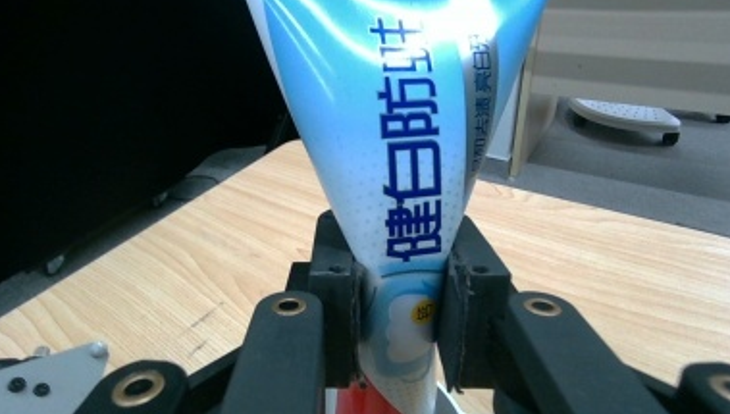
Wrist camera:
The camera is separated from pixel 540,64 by 1.34 m.
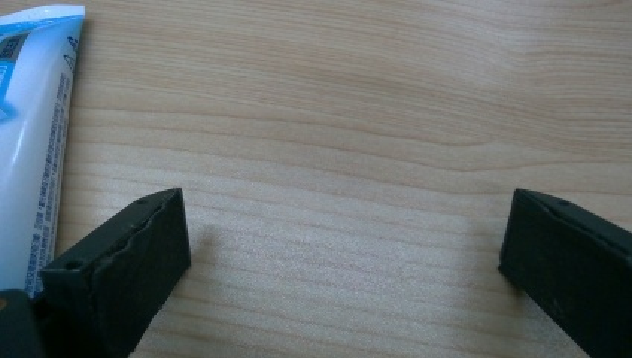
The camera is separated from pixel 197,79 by 0.13 m.
